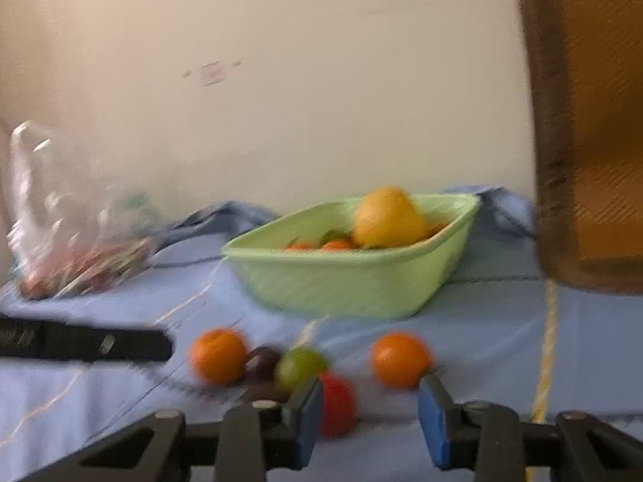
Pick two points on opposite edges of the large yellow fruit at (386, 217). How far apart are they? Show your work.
True size ~ 5.7 cm
Edge pixels: (353, 217), (422, 217)
Apparent size = 422 - 353 = 69 px
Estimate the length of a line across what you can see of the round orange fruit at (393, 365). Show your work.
True size ~ 2.8 cm
Edge pixels: (379, 380), (419, 340)
Apparent size = sqrt((419 - 379)**2 + (380 - 340)**2) = 57 px
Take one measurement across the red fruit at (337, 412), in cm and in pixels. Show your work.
True size ~ 2.8 cm
Edge pixels: (337, 376), (338, 436)
Apparent size = sqrt((338 - 337)**2 + (436 - 376)**2) = 60 px
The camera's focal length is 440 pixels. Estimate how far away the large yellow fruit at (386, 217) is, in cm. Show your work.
Depth = focal length * true size / apparent size = 440 * 5.7 / 69 = 36.3 cm
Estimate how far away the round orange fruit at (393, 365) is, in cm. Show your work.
Depth = focal length * true size / apparent size = 440 * 2.8 / 57 = 21.6 cm
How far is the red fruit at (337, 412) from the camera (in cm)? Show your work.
Depth = focal length * true size / apparent size = 440 * 2.8 / 60 = 20.5 cm
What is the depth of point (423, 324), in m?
0.277
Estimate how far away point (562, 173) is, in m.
0.365
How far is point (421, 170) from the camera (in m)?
0.429
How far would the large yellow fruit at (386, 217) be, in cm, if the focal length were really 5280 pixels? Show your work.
Depth = focal length * true size / apparent size = 5280 * 5.7 / 69 = 436.2 cm
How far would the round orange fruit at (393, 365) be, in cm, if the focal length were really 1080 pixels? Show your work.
Depth = focal length * true size / apparent size = 1080 * 2.8 / 57 = 53.1 cm
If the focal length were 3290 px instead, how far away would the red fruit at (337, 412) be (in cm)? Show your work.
Depth = focal length * true size / apparent size = 3290 * 2.8 / 60 = 153.5 cm
